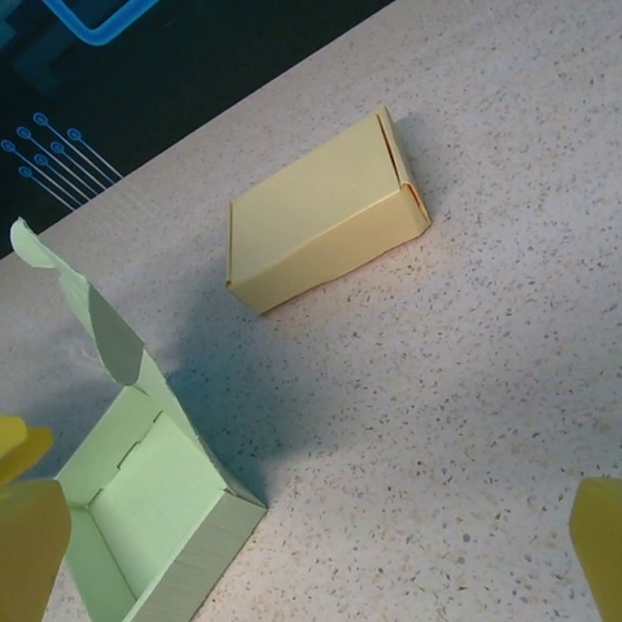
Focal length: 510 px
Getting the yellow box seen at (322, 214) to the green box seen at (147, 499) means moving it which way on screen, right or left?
left

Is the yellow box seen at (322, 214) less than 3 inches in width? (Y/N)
N

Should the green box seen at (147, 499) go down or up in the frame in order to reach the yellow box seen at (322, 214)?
up

